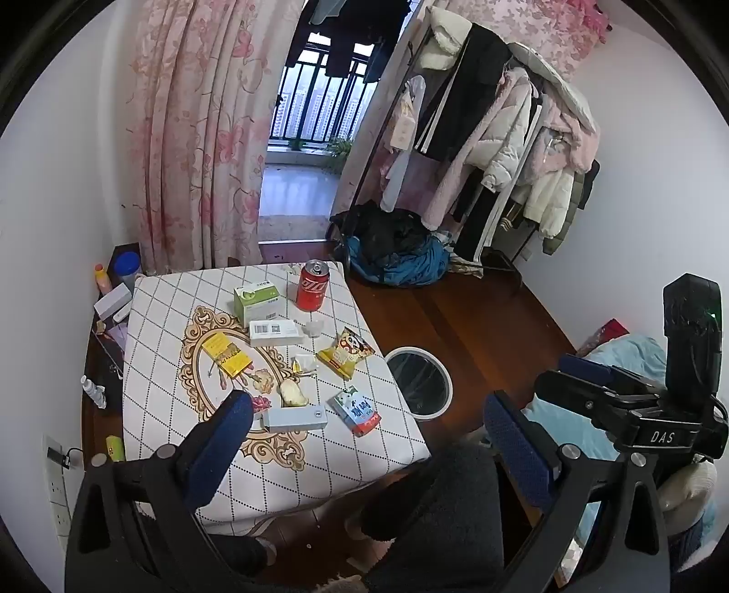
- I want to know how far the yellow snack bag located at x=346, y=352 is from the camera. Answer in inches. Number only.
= 21.9
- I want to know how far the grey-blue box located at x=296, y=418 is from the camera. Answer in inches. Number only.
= 17.2
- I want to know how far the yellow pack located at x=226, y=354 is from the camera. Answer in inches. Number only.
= 19.3
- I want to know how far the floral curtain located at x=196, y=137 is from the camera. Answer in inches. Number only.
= 28.3
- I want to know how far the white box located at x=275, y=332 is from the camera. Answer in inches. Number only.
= 21.3
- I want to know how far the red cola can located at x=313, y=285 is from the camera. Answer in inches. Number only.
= 23.3
